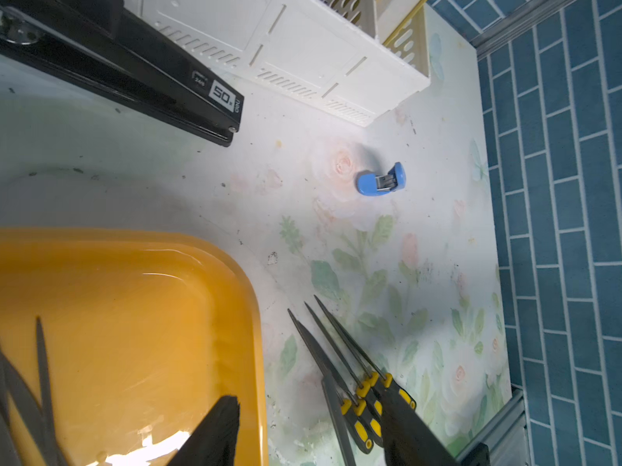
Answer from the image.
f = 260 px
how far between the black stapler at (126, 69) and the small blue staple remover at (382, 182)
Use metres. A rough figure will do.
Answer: 0.26 m
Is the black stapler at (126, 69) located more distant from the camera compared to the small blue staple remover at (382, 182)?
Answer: no
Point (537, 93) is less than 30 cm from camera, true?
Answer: no
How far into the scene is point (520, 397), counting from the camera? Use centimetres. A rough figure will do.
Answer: 57 cm
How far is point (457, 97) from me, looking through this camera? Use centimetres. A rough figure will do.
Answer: 54 cm
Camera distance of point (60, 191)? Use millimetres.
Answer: 164 mm
